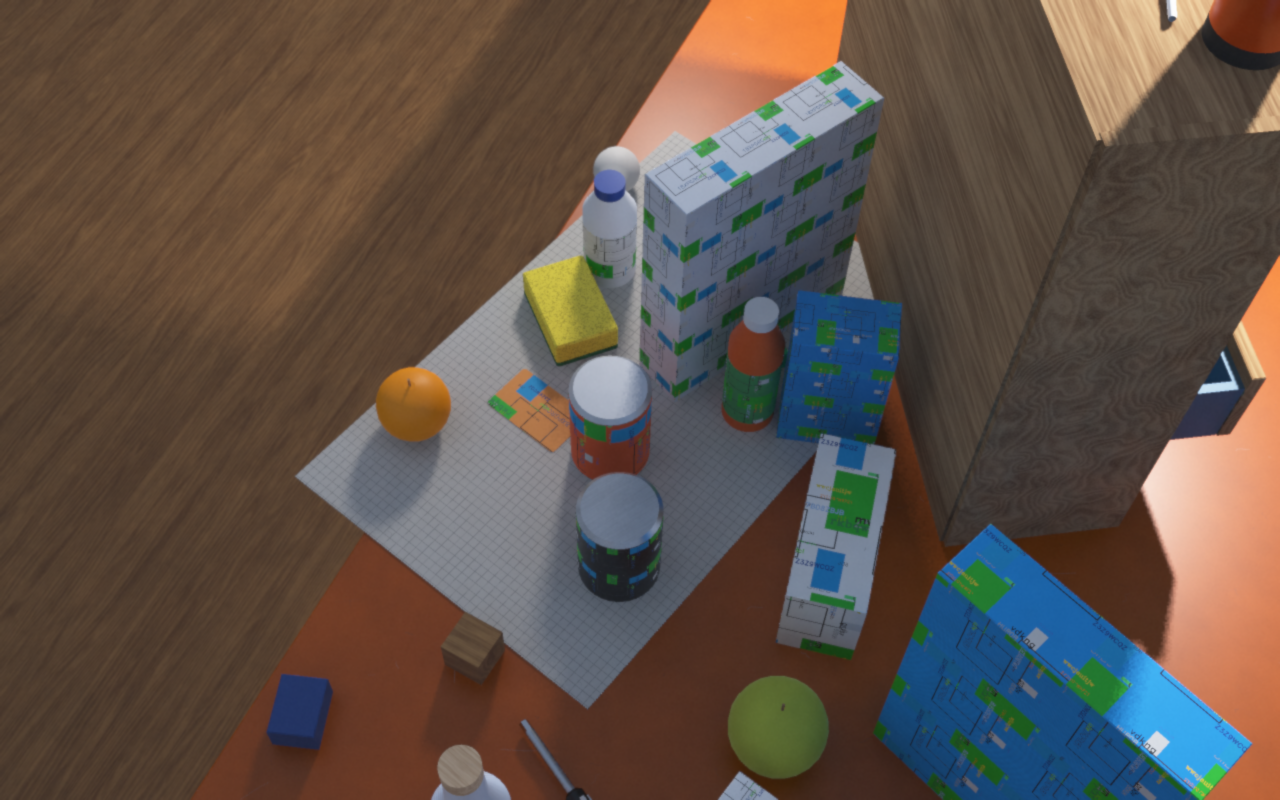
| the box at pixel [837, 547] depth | 1.26 meters |
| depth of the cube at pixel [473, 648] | 1.27 meters |
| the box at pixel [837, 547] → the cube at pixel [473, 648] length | 0.32 meters |
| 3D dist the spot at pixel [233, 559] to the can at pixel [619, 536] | 1.13 meters |
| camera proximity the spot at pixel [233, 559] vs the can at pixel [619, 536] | the can at pixel [619, 536] |
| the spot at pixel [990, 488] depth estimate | 1.29 meters |
